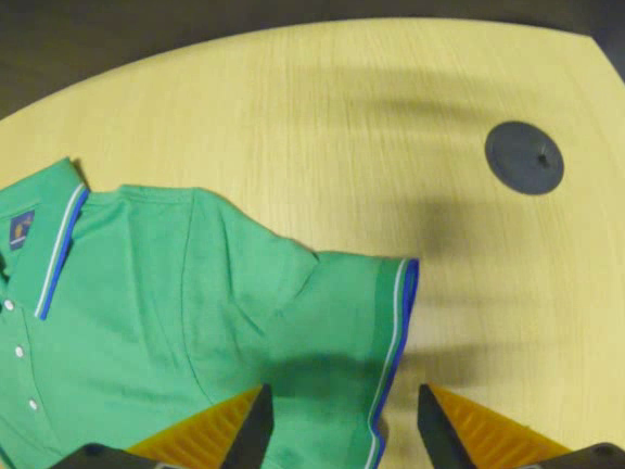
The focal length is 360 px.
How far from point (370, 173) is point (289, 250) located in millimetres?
65

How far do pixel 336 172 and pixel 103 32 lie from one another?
0.711ft

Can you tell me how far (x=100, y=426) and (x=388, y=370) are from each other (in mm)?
184

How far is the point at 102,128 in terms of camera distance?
22.5 centimetres

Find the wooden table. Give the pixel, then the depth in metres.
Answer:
(326, 121), 0.206 metres

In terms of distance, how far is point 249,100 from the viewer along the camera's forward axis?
0.708 feet

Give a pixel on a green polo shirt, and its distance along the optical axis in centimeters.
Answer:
(140, 316), 18.7 centimeters

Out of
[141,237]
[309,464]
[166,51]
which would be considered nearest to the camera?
[309,464]

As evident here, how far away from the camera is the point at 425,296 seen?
0.175 metres

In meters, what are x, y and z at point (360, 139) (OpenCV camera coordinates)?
(0.027, -0.063, 0.200)

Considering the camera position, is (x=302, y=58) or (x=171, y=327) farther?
(x=302, y=58)

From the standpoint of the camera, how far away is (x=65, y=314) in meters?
0.189

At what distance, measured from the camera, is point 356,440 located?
0.151 metres

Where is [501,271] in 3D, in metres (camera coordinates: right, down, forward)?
(0.102, 0.021, 0.173)

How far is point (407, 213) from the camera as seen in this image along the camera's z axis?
7.32 inches

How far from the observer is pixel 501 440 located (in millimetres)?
84

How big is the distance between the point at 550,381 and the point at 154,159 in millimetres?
288

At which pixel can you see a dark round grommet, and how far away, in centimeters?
(524, 159), 18.7 centimeters

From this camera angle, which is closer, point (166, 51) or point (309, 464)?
point (309, 464)

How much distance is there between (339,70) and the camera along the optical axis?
0.704ft
